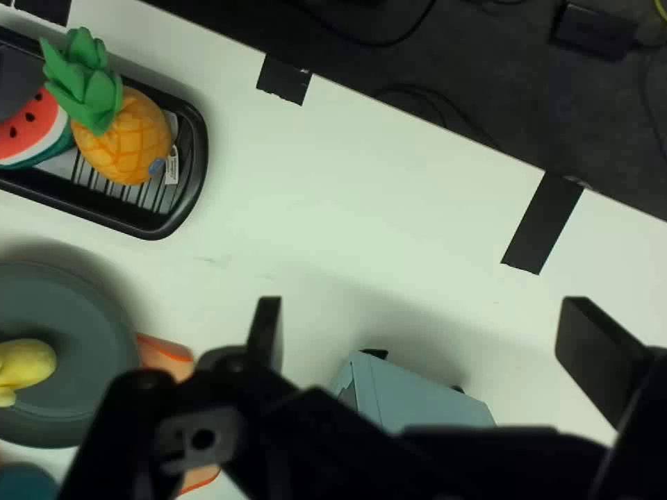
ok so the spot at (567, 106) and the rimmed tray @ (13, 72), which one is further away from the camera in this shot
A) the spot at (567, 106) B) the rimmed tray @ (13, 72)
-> A
